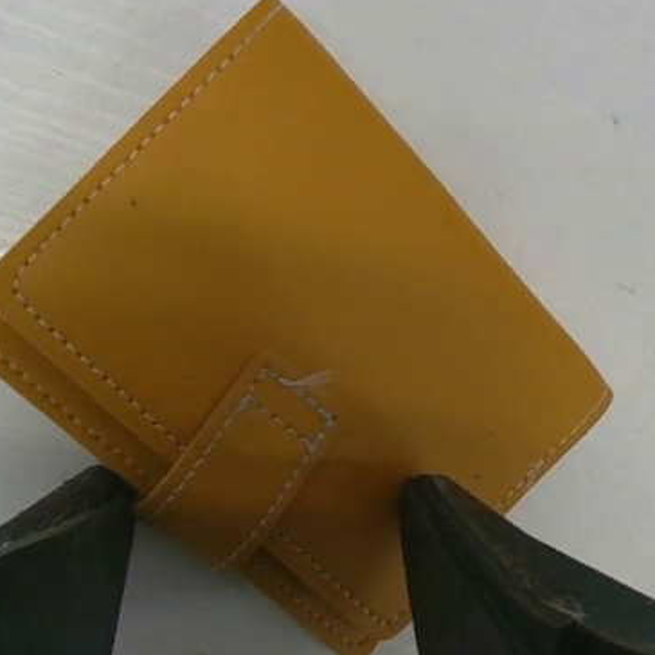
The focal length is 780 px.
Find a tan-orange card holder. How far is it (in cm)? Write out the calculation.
Pixel: (258, 315)
Edge pixels: (138, 507), (447, 194)
Apparent size = sqrt((447 - 138)**2 + (507 - 194)**2) = 440 px
Real size ~ 7.5 cm
Distance = focal length * real size / apparent size = 780 * 7.5 / 440 = 13.3 cm
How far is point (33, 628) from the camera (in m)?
0.092
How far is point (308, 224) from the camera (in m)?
0.129
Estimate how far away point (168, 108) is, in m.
0.121
